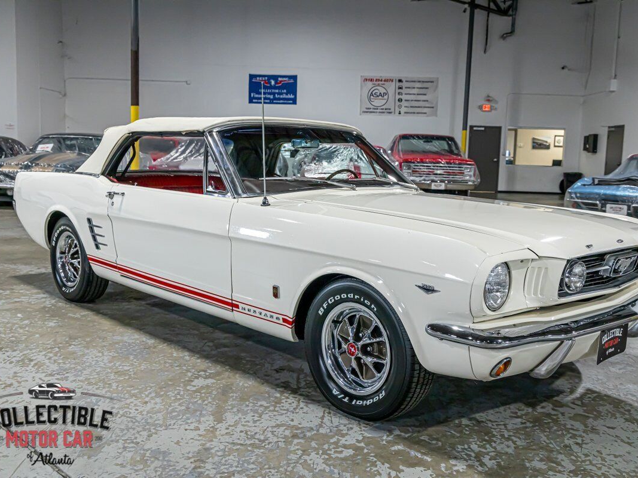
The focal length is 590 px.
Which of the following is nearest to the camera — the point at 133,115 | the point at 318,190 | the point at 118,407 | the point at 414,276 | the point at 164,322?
the point at 414,276

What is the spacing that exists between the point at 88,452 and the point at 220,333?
1549 millimetres

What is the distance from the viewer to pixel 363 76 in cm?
1744

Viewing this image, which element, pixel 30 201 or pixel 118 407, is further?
pixel 30 201

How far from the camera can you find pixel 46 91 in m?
16.2

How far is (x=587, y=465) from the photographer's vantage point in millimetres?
2229

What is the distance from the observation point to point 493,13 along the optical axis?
56.9 ft

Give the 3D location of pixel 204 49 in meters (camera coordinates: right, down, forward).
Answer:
(-3.33, -5.54, 17.20)

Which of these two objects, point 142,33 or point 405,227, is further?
point 142,33

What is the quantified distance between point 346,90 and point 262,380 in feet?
50.5

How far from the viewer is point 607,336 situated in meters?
2.42

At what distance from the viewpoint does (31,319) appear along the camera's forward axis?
3991 mm

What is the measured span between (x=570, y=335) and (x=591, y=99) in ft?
57.1

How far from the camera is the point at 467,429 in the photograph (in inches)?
99.1

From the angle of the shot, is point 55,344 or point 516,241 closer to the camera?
point 516,241

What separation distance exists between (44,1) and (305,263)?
16.5 metres

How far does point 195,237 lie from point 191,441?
3.83 ft

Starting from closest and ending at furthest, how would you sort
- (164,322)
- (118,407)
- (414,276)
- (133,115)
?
(414,276), (118,407), (164,322), (133,115)

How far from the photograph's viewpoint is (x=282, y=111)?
1743 cm

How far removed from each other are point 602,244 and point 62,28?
58.6 ft

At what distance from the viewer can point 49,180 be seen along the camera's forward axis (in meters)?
4.42

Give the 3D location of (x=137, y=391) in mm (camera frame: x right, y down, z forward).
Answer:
(-871, 735, 2843)

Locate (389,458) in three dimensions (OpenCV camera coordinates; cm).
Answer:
(27, 84, 224)
